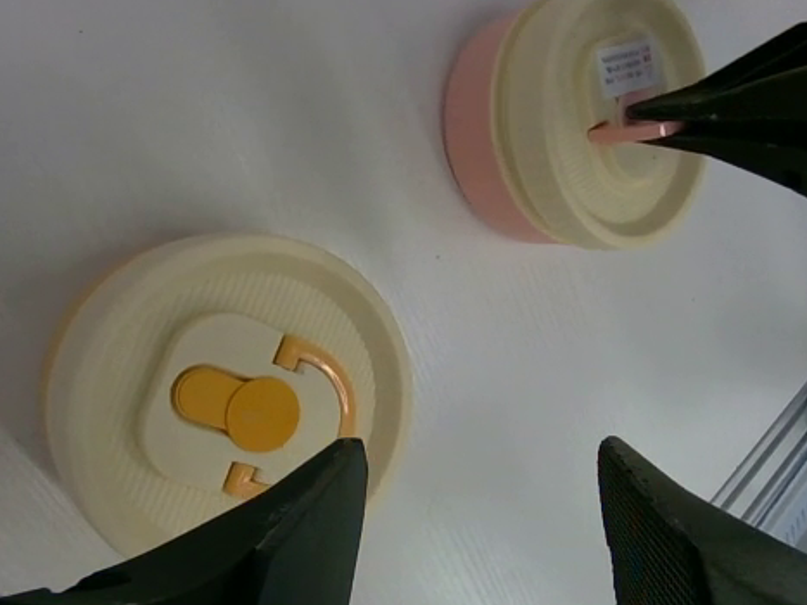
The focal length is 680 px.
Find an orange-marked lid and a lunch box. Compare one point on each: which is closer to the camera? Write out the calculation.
Orange-marked lid: pixel (118, 370), depth ~ 19.0 cm
Lunch box: pixel (467, 118), depth ~ 30.4 cm
Depths: 19.0 < 30.4
Closer to the camera: orange-marked lid
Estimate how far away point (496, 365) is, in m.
0.363
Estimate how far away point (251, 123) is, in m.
0.265
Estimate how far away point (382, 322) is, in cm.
24.0
